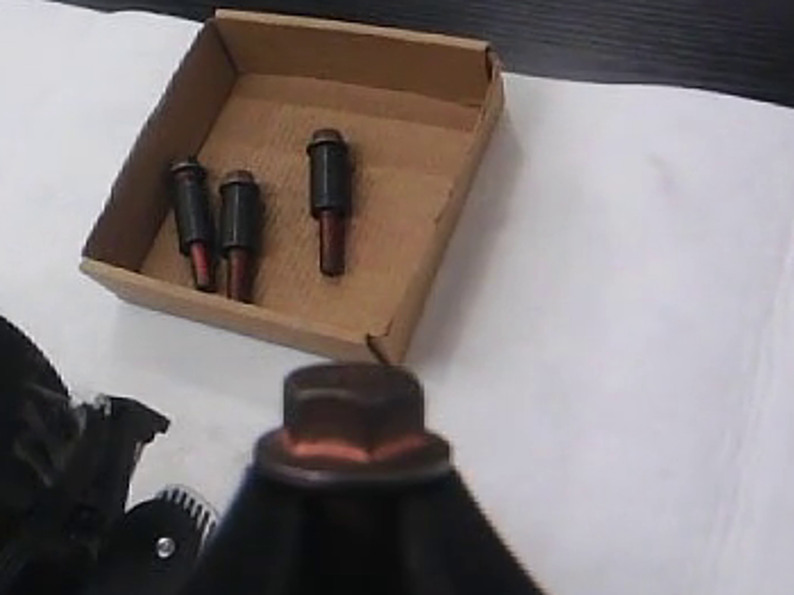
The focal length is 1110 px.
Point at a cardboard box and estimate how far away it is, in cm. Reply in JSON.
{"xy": [443, 225], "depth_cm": 48.5}
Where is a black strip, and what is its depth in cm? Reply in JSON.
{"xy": [715, 21], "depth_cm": 53.2}
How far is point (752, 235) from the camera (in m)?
0.470
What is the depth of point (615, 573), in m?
0.418
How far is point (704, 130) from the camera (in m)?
0.499
